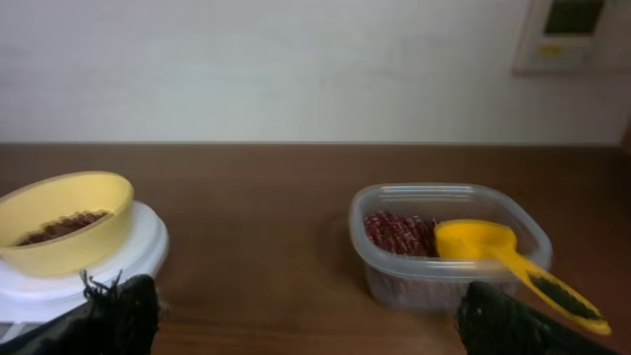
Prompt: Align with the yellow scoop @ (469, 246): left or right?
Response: right

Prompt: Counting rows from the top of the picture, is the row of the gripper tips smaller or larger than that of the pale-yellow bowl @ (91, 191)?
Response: larger

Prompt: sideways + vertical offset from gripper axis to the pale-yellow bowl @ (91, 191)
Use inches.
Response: left: 9.6 inches, down: 3.4 inches

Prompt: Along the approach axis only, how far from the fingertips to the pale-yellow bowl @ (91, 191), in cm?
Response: 23.4 centimetres

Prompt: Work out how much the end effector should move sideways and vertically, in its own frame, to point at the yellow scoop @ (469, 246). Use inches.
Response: right: 5.1 inches, down: 3.6 inches

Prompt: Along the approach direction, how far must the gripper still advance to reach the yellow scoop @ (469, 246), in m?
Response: 0.147 metres

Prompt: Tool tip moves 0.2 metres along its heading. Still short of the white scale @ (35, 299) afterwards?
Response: no

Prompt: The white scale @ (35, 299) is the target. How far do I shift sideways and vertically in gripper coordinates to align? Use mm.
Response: left: 233 millimetres, down: 133 millimetres

